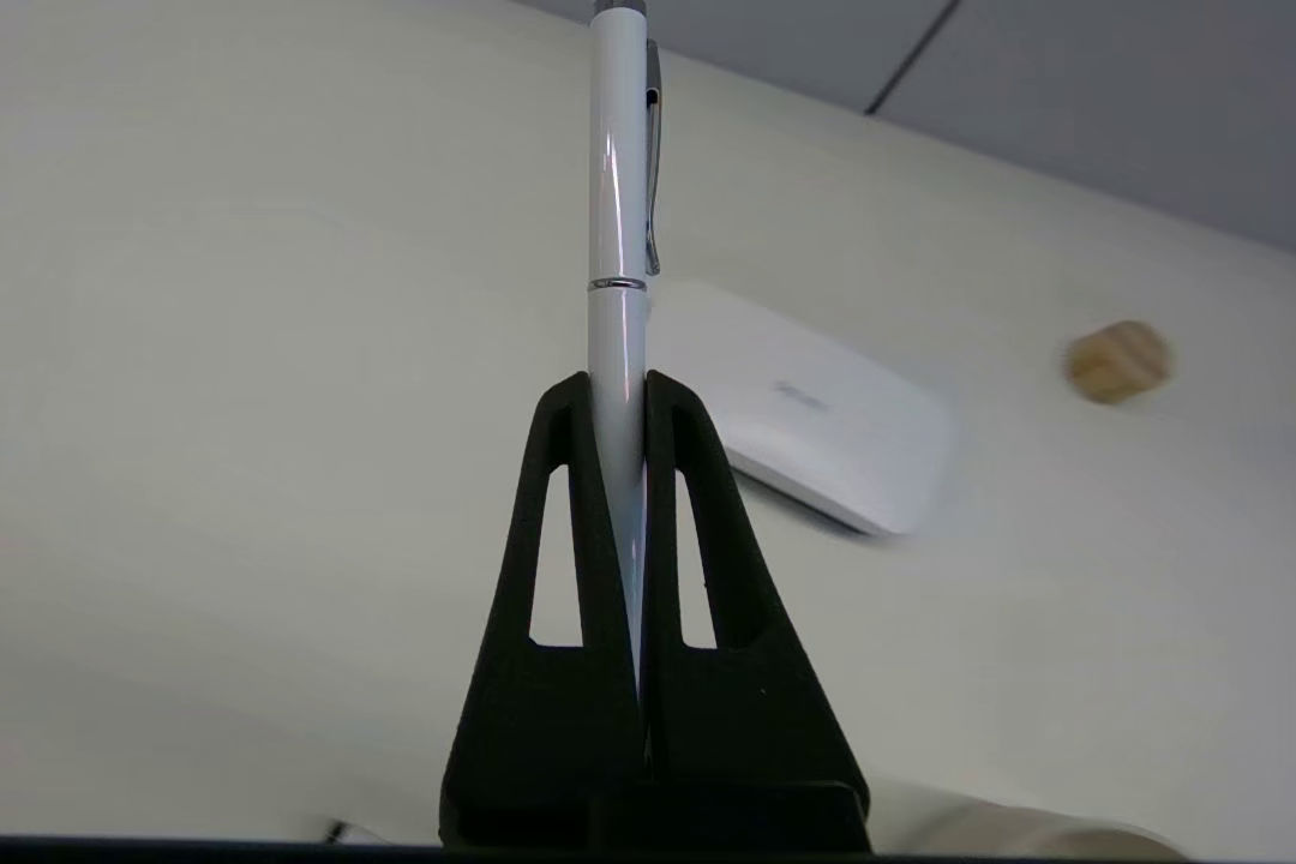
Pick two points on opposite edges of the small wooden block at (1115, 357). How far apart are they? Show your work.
Actual size: about 3.3 cm
Edges: (1103, 328), (1132, 397)
Size in pixels = sqrt((1132 - 1103)^2 + (397 - 328)^2) = 75 px
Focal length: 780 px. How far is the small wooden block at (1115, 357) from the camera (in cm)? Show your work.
Depth = focal length * actual size / size in pixels = 780 * 3.3 / 75 = 34.3 cm
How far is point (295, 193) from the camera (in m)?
0.346
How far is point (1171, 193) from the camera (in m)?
0.383
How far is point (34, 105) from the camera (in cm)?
34.4
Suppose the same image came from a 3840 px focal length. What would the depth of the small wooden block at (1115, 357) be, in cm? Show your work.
Depth = focal length * actual size / size in pixels = 3840 * 3.3 / 75 = 169.0 cm
